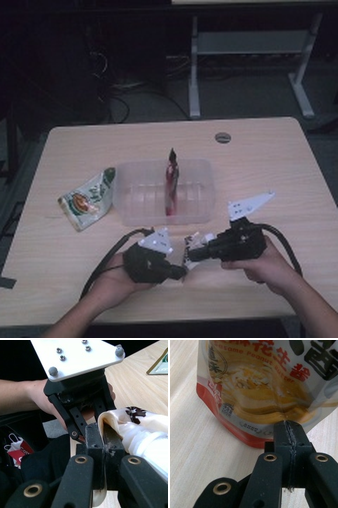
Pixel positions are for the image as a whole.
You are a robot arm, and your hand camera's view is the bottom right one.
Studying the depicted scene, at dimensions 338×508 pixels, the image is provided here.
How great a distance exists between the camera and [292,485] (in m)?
0.08

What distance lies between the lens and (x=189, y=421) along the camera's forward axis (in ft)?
0.48

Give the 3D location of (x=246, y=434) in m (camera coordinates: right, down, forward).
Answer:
(-0.006, 0.009, 0.130)

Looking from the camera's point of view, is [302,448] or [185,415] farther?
[185,415]

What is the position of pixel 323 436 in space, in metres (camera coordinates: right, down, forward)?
(0.073, 0.013, 0.151)

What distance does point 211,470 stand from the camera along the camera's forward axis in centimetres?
13.0

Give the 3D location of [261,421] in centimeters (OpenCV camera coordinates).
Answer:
(0.6, -0.2, 10.3)

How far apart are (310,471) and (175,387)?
0.504 feet

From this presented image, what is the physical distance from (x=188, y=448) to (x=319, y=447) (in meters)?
0.12

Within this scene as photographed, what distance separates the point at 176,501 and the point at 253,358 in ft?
0.38

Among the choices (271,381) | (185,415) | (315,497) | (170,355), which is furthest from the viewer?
(170,355)

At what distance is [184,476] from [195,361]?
0.12 metres

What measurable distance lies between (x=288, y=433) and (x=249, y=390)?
0.128 ft

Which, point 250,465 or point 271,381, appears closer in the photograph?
point 271,381

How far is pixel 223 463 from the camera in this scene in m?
0.13

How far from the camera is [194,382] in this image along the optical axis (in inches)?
6.60

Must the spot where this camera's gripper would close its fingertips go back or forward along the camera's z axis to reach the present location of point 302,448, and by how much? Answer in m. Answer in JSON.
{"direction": "back", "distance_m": 0.036}

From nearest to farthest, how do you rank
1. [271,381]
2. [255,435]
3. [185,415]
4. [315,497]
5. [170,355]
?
[315,497], [271,381], [255,435], [185,415], [170,355]

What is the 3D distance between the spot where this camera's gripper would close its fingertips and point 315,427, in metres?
0.06

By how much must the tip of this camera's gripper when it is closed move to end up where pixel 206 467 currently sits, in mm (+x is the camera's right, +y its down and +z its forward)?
(-63, 29, 21)

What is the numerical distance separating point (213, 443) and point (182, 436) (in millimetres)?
28

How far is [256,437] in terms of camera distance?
0.398ft

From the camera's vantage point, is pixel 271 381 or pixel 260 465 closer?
pixel 260 465

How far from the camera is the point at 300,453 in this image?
0.07 m

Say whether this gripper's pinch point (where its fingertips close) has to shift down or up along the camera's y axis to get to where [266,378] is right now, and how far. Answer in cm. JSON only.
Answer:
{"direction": "up", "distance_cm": 3.4}

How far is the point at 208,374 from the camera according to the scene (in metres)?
0.09

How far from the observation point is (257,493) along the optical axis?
0.05 metres
